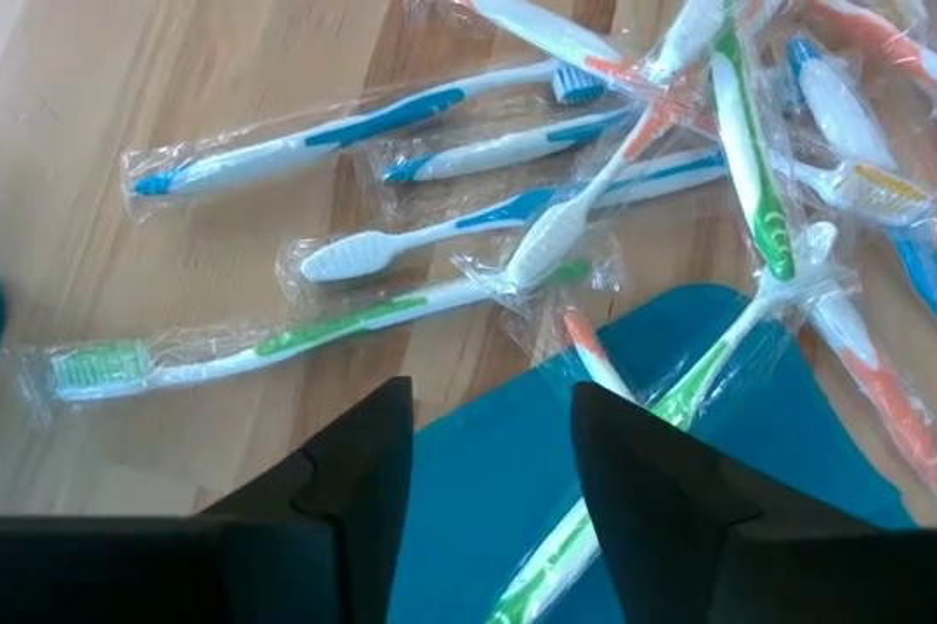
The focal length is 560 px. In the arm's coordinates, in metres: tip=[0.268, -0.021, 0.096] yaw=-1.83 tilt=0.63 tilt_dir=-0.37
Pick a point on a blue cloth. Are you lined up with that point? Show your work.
Blue cloth: at (495, 479)
Going straight down, the gripper lands at: (453, 440)
Gap right in the image: about 0.014 m
Gap up in the image: about -0.013 m
Image right, in the arm's axes = (cos(yaw), sin(yaw)) = (cos(-1.83), sin(-1.83)) = (-0.256, -0.967)
Image up, in the arm's axes = (-sin(yaw), cos(yaw)) = (0.967, -0.256)
Move = gap right * image right + gap up * image up = 0.014 * (-0.256, -0.967) + (-0.013) * (0.967, -0.256) = (-0.016, -0.010) m
Target = tip + move = (0.268, -0.021) + (-0.016, -0.010) = (0.252, -0.031) m
Distance to move = sqrt((-0.016)^2 + (-0.010)^2) = 0.019 m
Lined up (within 0.02 m)? 0.019 < 0.02, so yes
